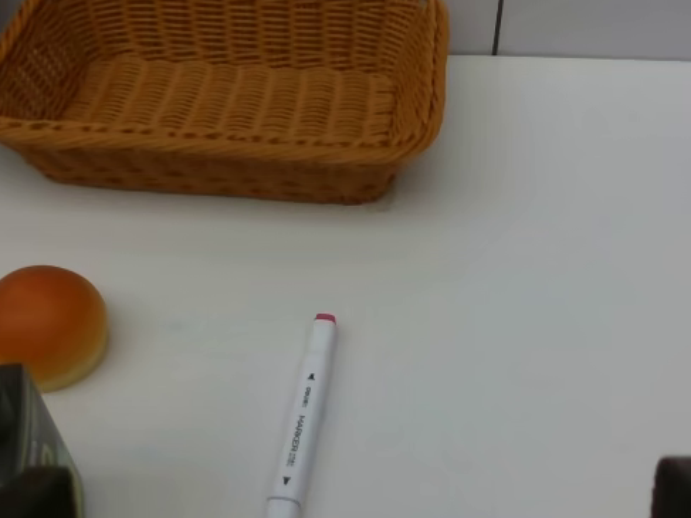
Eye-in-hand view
**In terms of distance from the camera, does the point at 237,476 exceed the point at 293,142?
1: No 2: Yes**
1: No

**Which has more distance from the camera: the point at 590,94 or the point at 639,359?
1: the point at 639,359 2: the point at 590,94**
2: the point at 590,94

**Estimate the camera's range to the point at 145,362.
1: 27.3 inches 2: 18.6 inches**
2: 18.6 inches

**Depth estimate for the point at 223,412, please.
1: 11.0 inches 2: 28.3 inches 3: 17.6 inches 4: 6.8 inches**
3: 17.6 inches

**Depth to the point at 520,155, please.
1: 23.2 inches 2: 14.1 inches**
1: 23.2 inches

**how far between the point at 639,359 and the point at 590,94
1: 5.0 inches 2: 9.6 inches**
2: 9.6 inches

**What is the true 3D distance from the point at 520,155 to the point at 145,362?
1: 75.0 inches 2: 40.0 inches 3: 21.3 inches 4: 11.4 inches**
4: 11.4 inches

